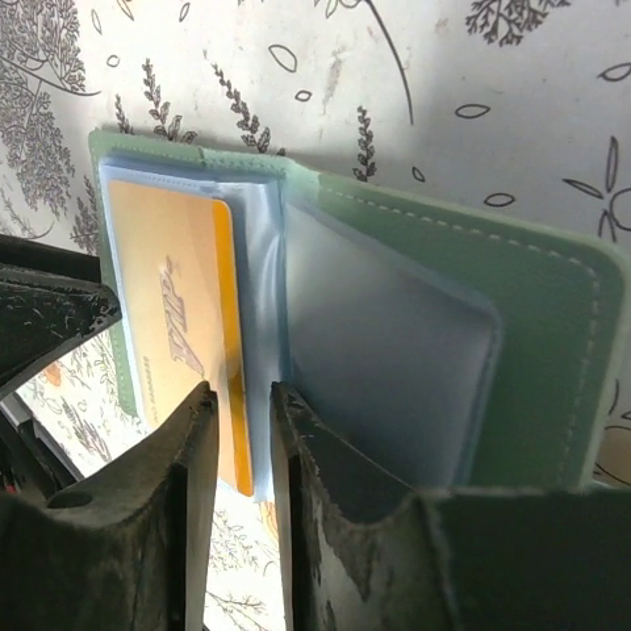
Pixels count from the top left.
1. For the tan credit card at (x=174, y=242) to end up at the green cover at (x=556, y=281), does it shift right or left?
Right.
2. In comparison to the tan credit card at (x=174, y=242), how is the green cover at (x=556, y=281) placed relative to the camera: farther or closer?
Closer.
